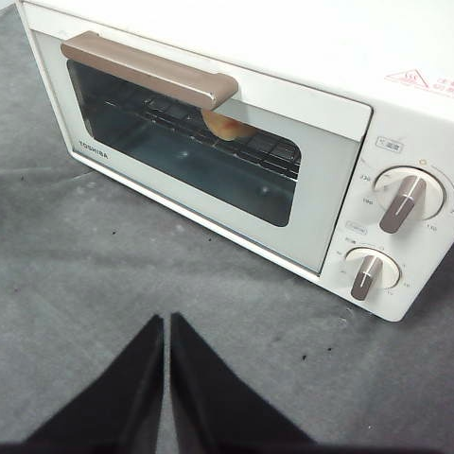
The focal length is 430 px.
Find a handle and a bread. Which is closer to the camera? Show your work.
Handle: pixel (201, 89), depth ≈ 25.5 cm
Bread: pixel (223, 127), depth ≈ 36.1 cm
Comparison: 25.5 < 36.1
Closer to the camera: handle
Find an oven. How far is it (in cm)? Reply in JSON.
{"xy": [269, 160], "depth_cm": 40.4}
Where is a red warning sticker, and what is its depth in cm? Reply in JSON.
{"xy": [442, 85], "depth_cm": 21.3}
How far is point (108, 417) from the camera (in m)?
0.07
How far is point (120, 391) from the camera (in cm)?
8.1
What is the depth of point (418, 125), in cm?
21.0
